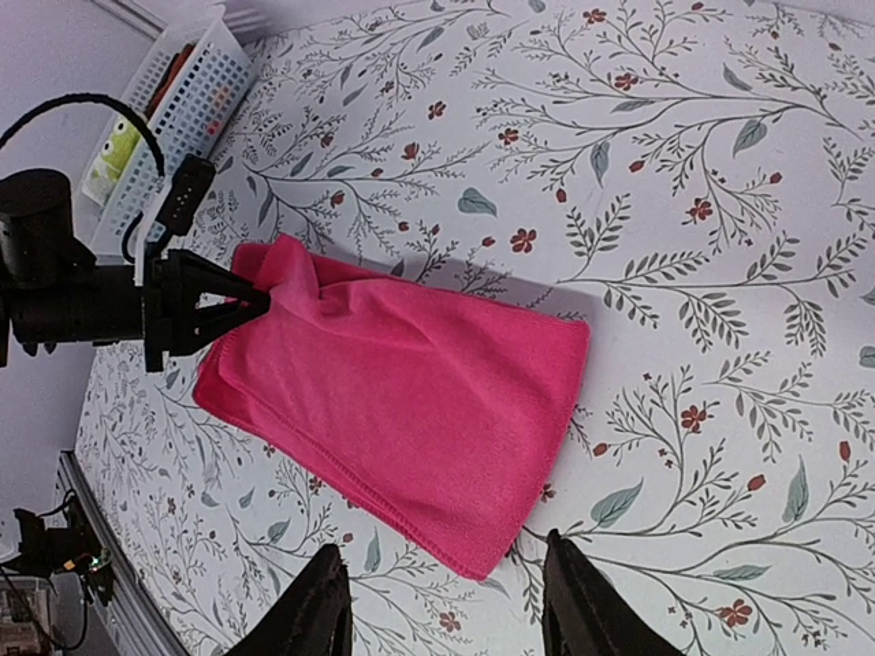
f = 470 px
Q1. How broad is the hot pink towel?
A1. 5.6 inches

Q2. How far from the camera would you say the hot pink towel is?
A2. 10.5 inches

